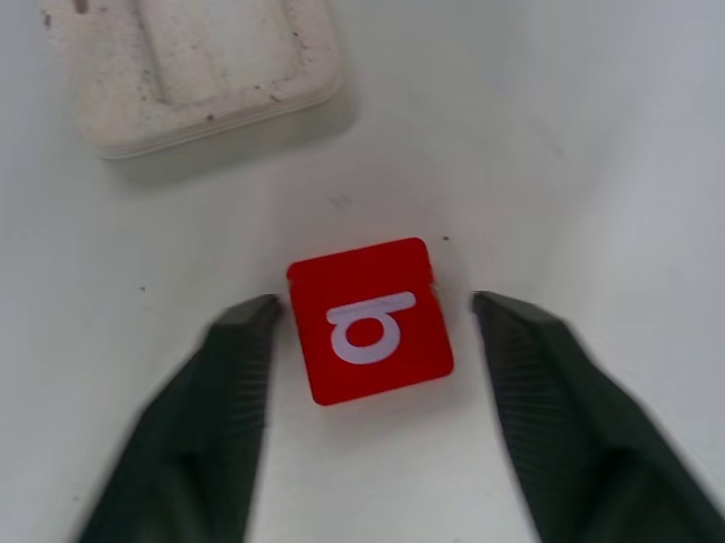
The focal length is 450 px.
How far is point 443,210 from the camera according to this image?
110mm

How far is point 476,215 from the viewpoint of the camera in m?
0.111

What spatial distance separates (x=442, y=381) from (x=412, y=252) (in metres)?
0.032

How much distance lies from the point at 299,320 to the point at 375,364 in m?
0.019

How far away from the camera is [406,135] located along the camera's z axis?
0.109 meters

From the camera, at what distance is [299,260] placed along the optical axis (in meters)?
0.097

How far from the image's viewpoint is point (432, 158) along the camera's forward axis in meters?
0.110

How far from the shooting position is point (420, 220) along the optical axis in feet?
0.360

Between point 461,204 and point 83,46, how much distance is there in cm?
9.0

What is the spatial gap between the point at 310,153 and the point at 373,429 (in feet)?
0.216

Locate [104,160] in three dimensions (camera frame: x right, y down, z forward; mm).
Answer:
(-56, -25, 99)

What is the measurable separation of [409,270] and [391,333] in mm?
14

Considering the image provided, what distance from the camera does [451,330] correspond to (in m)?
0.109

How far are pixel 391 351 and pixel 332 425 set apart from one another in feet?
0.076

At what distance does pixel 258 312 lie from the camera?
90 millimetres

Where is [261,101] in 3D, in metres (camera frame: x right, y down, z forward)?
(-0.020, -0.036, 0.095)

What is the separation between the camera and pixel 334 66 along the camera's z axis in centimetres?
9.9

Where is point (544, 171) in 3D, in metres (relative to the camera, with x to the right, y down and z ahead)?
(0.048, -0.025, 0.113)
